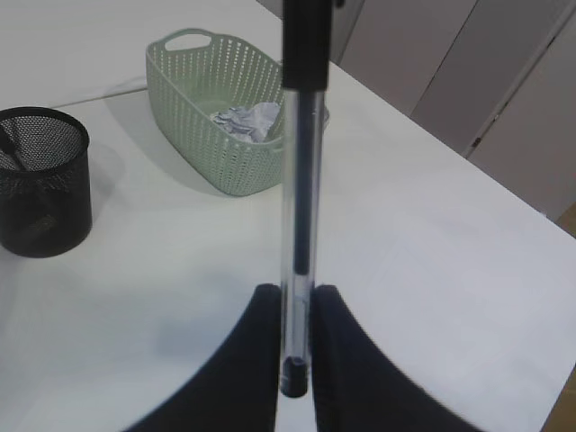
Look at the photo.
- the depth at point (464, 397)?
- 40.8 centimeters.
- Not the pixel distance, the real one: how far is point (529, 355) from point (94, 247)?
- 44.8 centimeters.
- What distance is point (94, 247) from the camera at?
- 41.5 centimeters.
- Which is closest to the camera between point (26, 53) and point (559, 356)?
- Point (559, 356).
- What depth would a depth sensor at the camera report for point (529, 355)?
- 46.3 centimeters.
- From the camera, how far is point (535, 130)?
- 154.2 centimeters.
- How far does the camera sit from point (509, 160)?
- 166.1 centimeters.
